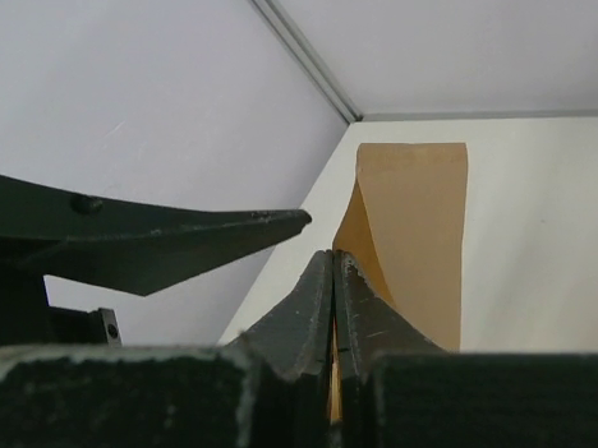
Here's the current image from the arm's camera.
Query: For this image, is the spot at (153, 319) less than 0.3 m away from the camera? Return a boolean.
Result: False
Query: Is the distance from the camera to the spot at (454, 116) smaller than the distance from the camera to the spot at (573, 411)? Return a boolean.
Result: False
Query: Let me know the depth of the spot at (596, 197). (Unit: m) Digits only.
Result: 0.575
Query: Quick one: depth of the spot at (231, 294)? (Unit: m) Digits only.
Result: 0.912
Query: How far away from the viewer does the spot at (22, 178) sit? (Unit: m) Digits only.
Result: 0.685
